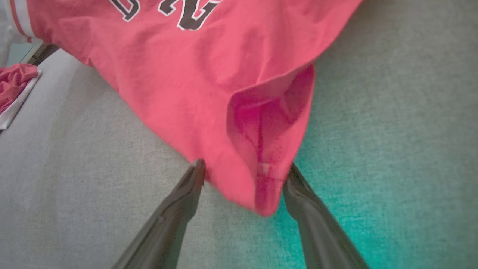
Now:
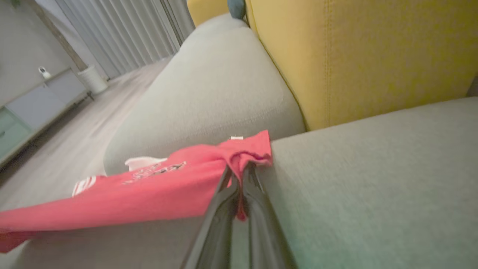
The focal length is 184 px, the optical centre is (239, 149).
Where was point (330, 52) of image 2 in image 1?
out of view
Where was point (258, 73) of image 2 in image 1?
out of view
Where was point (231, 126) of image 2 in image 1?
out of view
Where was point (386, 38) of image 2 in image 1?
out of view
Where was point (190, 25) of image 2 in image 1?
out of view
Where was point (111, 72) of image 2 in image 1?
out of view
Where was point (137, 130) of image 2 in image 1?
out of view
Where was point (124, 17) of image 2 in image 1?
out of view
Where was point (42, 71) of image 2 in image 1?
out of view
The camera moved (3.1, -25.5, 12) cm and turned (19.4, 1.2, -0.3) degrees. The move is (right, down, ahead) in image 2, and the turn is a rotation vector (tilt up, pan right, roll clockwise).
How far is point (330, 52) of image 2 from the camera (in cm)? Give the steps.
Match in image 1: out of view, so can't triangulate
Depth ≈ 28.7 cm
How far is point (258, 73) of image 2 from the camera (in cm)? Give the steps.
Match in image 1: out of view, so can't triangulate
Depth ≈ 54.1 cm
